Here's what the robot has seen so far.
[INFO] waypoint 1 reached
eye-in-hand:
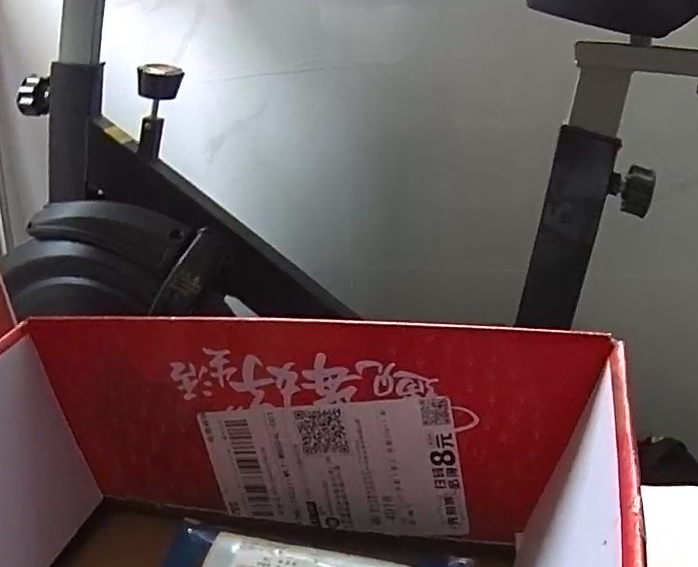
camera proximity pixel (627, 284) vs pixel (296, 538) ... pixel (296, 538)
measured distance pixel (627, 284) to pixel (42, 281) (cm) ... 82.0
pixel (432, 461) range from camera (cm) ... 34.2
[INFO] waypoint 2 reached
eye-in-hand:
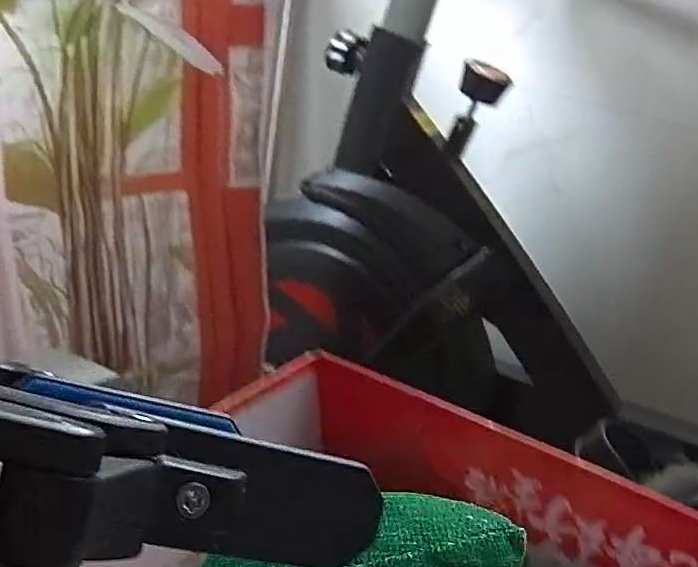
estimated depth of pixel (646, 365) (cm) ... 102.2
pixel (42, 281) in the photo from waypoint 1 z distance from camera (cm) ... 92.9
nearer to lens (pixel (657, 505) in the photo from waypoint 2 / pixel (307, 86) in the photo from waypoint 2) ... pixel (657, 505) in the photo from waypoint 2
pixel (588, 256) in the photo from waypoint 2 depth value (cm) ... 104.1
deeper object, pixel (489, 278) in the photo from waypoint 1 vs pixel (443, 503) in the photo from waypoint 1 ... pixel (489, 278) in the photo from waypoint 1
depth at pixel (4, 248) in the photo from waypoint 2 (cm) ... 58.2
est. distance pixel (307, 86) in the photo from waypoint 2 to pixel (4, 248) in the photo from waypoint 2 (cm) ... 73.0
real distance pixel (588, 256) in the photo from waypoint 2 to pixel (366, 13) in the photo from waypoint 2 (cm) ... 50.2
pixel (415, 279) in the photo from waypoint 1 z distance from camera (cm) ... 113.2
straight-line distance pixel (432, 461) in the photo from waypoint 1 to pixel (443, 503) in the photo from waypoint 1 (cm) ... 2.4
